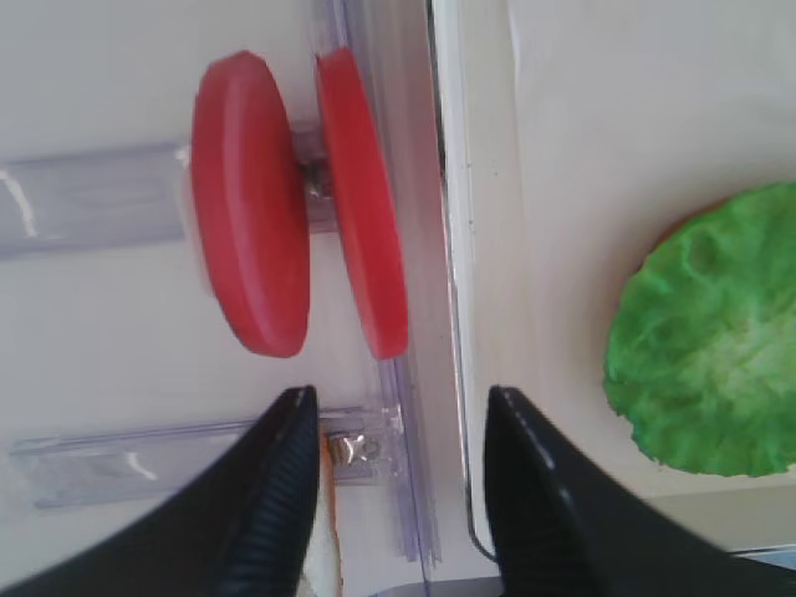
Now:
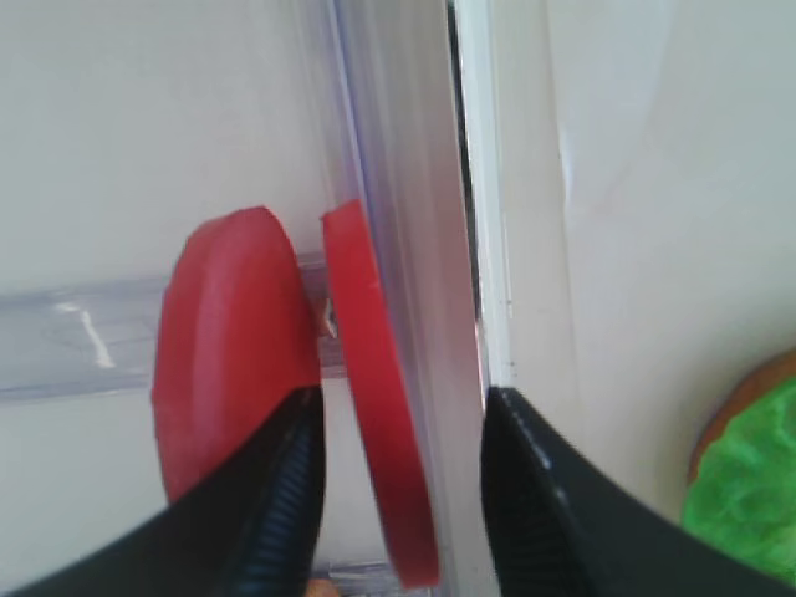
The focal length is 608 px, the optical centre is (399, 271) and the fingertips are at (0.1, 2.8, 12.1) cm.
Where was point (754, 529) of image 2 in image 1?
[667, 354]
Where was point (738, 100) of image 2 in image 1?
out of view
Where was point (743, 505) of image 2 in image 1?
[657, 333]
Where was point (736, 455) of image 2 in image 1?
[651, 286]
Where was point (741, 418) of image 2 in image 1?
[655, 254]
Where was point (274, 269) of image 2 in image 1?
[272, 122]
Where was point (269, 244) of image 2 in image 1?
[266, 95]
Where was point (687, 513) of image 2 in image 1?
[610, 341]
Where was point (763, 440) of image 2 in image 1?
[672, 273]
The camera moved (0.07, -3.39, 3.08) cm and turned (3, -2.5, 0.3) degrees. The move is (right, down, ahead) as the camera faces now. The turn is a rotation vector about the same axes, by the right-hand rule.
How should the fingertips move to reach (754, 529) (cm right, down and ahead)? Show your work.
Same point in image 1: (667, 354)
Lens distortion: small
With the camera's turn undone = (667, 354) rotated by (-3, 2.5, -0.3) degrees = (702, 387)
Disparity in y = 387 - 529 = -142 px
Pixels from centre = 387 - 271 = 116 px
Depth = (focal length * move down - pixels from centre * move ahead) / disparity = (608 * (-3.39) - 116 * 3.08) / (-142) = (-2061.12 - 357.28) / (-142) = -2418.4 / (-142) = 17.0 cm
Right of the camera ≈ 9.8 cm
Down from the camera ≈ 7.1 cm
From the fingertips = (right, down, depth) - fingertips = (9.8, 7.1, 17.0) - (0.1, 2.8, 12.1) = (9.7, 4.3, 4.9) cm
Between the fingers? no
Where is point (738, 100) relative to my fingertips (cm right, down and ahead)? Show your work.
Same point in image 1: out of view, so can't triangulate
Depth ≈ 15.0 cm
Right of the camera = (x - centre x) * depth / focal length = (738 - 399) * 15.0 / 608 = 8.4 cm
Down from the camera = (y - centre y) * depth / focal length = (100 - 271) * 15.0 / 608 = -4.2 cm
From the fingertips = (right, down, depth) - fingertips = (8.4, -4.2, 15.0) - (0.1, 2.8, 12.1) = (8.3, -7.0, 2.9) cm
Between the fingers? no
